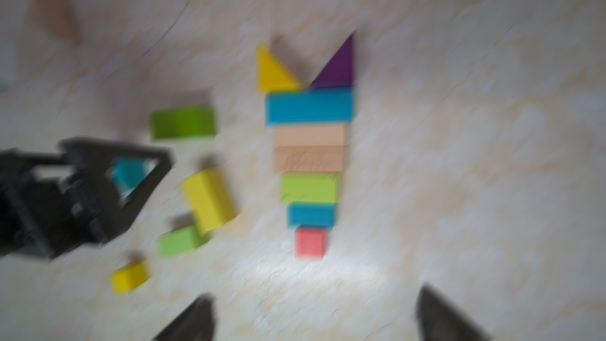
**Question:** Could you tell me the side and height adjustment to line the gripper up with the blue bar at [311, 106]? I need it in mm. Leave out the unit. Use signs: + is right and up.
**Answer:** (-8, 45)

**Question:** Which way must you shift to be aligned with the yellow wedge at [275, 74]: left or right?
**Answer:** left

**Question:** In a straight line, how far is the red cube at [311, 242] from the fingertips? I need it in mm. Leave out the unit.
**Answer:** 150

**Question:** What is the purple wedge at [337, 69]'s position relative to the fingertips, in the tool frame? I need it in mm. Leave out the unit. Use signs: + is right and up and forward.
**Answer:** (17, 77, 166)

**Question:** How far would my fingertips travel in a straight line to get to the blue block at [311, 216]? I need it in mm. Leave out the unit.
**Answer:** 148

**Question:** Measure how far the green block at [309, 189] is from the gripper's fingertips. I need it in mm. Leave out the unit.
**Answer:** 149

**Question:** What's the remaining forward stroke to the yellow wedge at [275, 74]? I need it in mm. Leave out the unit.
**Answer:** 174

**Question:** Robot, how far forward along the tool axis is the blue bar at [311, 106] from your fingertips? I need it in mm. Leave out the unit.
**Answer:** 172

